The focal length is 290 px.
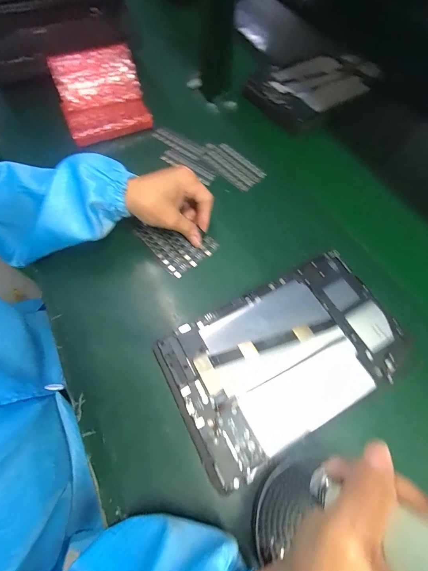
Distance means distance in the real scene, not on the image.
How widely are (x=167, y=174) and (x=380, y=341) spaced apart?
0.292m

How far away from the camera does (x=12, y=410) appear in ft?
0.859

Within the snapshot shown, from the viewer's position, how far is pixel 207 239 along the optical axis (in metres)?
0.379

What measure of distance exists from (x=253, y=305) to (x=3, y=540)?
29.1cm

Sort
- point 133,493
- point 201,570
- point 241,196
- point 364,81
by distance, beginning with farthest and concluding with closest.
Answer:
point 364,81 > point 241,196 > point 133,493 > point 201,570

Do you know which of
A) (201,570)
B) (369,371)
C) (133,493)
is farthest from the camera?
(369,371)

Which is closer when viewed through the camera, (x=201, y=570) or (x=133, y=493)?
(x=201, y=570)

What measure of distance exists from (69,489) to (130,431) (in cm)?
12.8

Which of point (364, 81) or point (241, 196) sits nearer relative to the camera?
point (241, 196)

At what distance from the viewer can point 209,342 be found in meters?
0.308

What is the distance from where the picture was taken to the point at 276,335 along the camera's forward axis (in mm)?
313

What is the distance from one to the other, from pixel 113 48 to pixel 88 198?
0.327 m

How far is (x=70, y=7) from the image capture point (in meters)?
0.448

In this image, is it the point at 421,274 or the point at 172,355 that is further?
the point at 421,274

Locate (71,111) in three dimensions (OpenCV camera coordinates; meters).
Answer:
(-0.227, -0.275, 0.447)

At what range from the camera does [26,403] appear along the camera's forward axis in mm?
277

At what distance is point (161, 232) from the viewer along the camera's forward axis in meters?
0.382

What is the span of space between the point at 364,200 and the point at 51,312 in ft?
1.430

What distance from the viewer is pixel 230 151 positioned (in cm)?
45.2

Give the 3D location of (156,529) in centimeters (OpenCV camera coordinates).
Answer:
(-4.4, 18.6, 22.4)

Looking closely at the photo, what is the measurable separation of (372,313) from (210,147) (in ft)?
1.095

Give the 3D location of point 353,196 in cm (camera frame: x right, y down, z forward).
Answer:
(20.0, -12.7, 41.7)

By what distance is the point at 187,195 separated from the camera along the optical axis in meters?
0.328
